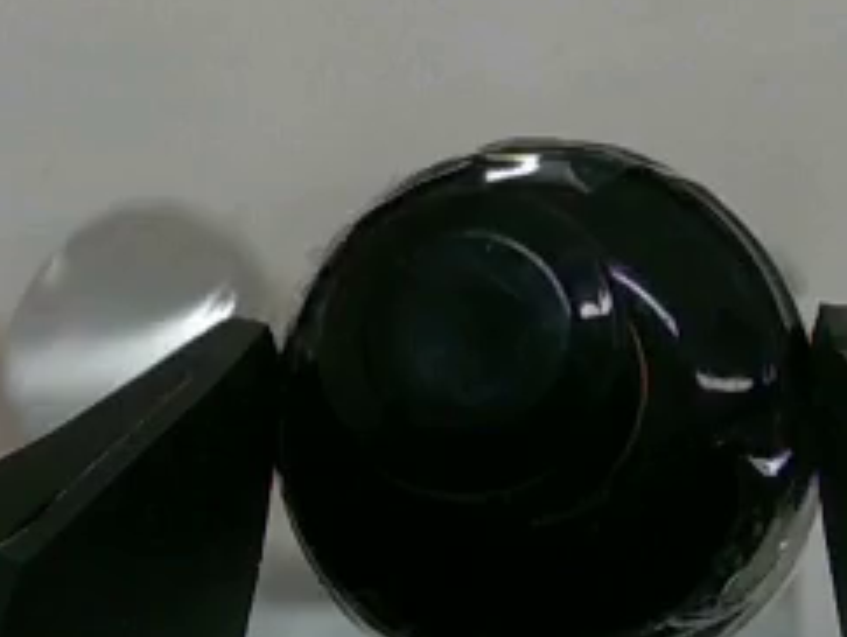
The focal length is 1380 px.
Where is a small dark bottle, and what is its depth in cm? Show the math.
Pixel: (551, 467)
Edge pixels: (285, 420), (806, 420)
Apparent size = 806 - 285 = 521 px
Actual size ≈ 5.2 cm
Distance from the camera = focal length * actual size / apparent size = 1380 * 5.2 / 521 = 13.8 cm
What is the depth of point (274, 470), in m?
0.143
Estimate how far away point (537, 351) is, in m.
0.130
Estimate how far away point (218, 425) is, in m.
0.125
